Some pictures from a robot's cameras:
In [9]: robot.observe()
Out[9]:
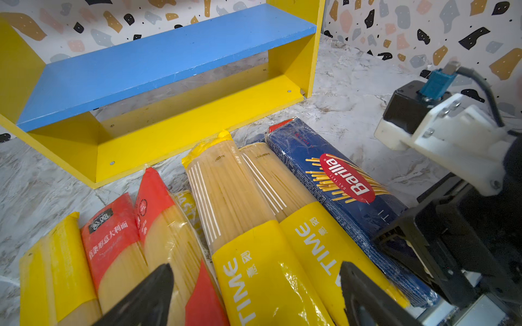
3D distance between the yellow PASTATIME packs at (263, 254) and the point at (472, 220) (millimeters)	153
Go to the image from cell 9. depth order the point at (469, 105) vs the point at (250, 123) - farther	point at (250, 123)
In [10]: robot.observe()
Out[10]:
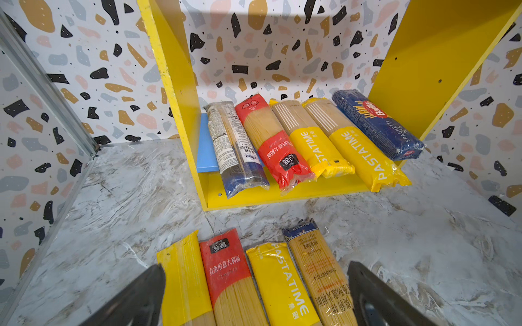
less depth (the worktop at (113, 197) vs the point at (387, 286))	point at (387, 286)
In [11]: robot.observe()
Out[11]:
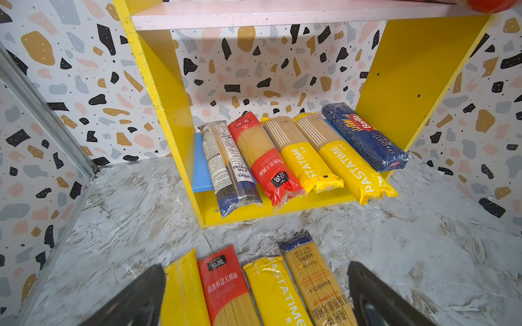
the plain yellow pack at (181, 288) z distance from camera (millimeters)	356
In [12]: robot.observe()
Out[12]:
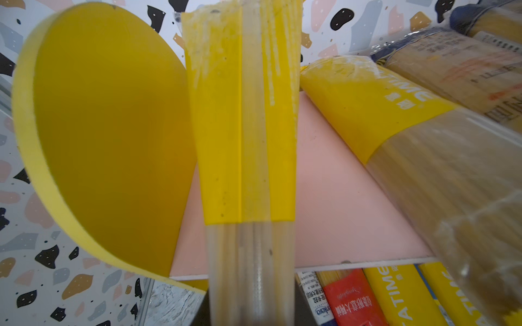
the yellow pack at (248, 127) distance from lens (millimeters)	68
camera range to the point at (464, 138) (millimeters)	108
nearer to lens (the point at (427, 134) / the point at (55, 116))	point at (55, 116)
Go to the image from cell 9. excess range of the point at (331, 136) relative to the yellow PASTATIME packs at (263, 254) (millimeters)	200
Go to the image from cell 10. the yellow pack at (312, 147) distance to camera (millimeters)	363
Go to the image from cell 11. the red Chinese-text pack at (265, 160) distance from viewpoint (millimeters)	377
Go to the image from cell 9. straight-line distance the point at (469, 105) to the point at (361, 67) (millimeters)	469
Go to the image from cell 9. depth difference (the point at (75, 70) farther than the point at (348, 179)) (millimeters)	89
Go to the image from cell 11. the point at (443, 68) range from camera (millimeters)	332
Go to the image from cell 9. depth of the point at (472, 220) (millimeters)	117
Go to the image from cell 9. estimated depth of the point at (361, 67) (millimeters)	515
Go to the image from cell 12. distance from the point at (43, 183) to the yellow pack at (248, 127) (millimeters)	101
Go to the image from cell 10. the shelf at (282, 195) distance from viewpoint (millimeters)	333
